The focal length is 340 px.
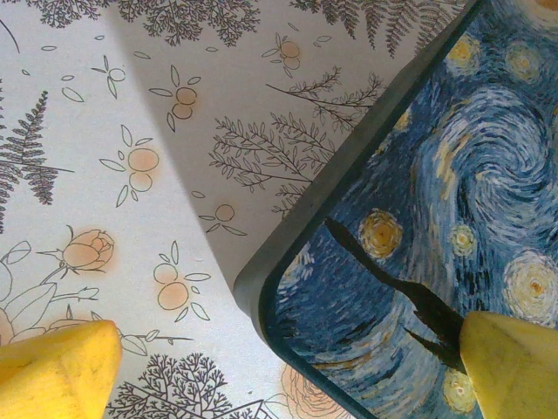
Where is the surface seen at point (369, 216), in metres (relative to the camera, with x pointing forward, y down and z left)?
(0.092, 0.002, -0.024)

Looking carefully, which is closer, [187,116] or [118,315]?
[118,315]

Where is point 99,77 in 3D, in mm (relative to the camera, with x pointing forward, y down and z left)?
(153, -60, 83)

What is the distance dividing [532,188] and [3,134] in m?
0.199

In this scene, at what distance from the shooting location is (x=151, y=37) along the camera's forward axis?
0.162 m

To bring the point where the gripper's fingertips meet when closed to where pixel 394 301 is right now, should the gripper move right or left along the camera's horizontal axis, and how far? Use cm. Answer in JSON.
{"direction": "right", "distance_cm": 2.8}

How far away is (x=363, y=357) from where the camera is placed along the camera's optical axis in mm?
87

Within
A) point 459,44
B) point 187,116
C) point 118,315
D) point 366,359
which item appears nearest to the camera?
point 366,359

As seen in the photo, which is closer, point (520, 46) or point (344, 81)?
point (520, 46)

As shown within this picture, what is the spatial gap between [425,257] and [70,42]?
172mm

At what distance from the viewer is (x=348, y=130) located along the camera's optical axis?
0.181 meters

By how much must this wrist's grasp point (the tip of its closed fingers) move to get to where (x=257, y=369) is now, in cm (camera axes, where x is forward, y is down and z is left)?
(5.5, 3.6, 1.3)

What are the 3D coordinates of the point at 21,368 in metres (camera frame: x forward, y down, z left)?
(0.069, 0.033, 0.054)

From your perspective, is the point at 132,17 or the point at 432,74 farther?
the point at 132,17

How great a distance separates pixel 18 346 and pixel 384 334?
0.289ft

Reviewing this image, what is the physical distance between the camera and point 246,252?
156 mm

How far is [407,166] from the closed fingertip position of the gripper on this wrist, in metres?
0.058

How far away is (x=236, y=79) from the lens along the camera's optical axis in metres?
0.170

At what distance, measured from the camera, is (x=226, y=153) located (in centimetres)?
16.2

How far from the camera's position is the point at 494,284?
9.8cm

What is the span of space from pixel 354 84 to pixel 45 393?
0.182 meters

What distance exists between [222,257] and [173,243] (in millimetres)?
23

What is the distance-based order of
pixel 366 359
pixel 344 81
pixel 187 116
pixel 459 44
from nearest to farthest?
pixel 366 359 < pixel 459 44 < pixel 187 116 < pixel 344 81

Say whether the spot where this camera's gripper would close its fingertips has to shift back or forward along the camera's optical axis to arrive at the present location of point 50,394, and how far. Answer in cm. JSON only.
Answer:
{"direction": "back", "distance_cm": 2.5}

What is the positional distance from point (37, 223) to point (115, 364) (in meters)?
0.078

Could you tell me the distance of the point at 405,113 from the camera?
100mm

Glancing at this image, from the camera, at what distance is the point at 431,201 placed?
9.7 centimetres
